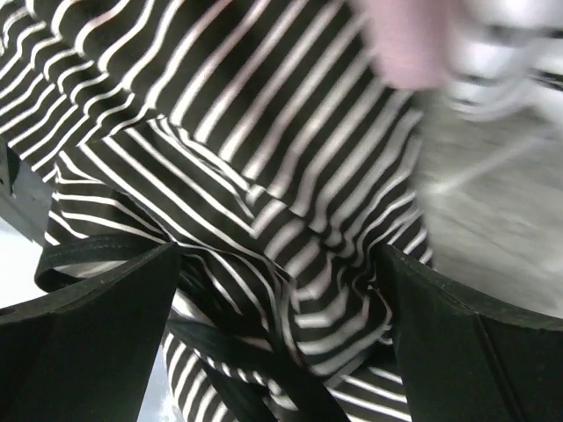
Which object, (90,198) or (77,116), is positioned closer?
(90,198)

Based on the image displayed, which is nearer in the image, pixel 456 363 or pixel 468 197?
pixel 456 363

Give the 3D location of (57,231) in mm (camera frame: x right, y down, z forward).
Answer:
(-110, 11, 162)

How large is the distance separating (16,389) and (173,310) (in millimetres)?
90

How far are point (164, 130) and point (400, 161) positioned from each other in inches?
3.94

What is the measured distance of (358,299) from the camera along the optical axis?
5.11 inches

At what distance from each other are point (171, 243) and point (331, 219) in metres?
0.067

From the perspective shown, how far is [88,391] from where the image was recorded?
8.4 centimetres

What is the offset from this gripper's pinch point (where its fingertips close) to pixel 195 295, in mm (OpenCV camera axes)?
(-35, 19, 2)

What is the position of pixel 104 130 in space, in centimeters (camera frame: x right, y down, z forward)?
(-10.0, -4.3, 18.6)

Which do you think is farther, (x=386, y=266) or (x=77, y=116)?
(x=77, y=116)

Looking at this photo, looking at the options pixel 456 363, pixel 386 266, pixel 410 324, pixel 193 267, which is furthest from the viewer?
pixel 193 267

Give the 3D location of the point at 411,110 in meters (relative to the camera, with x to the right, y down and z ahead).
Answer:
(0.046, -0.037, 0.129)

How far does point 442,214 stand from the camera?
0.149 metres

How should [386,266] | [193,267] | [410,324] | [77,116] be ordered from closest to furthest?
[410,324] < [386,266] < [193,267] < [77,116]

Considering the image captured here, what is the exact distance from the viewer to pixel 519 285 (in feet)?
0.479

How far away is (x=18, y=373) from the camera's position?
63mm

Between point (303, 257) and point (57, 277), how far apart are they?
0.414 ft

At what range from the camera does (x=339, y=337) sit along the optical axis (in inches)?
4.91

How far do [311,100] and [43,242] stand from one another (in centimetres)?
31.4

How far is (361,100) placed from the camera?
118 millimetres

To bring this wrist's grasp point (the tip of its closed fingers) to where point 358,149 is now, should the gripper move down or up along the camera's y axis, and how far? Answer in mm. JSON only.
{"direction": "up", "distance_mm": 39}

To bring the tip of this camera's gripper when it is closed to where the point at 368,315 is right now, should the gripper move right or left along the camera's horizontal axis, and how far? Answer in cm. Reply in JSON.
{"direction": "right", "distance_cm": 3.5}

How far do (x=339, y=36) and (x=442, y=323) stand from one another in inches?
3.64

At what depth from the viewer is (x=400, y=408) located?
5.67 inches

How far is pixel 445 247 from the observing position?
0.505ft

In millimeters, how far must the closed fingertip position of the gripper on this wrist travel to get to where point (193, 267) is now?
38
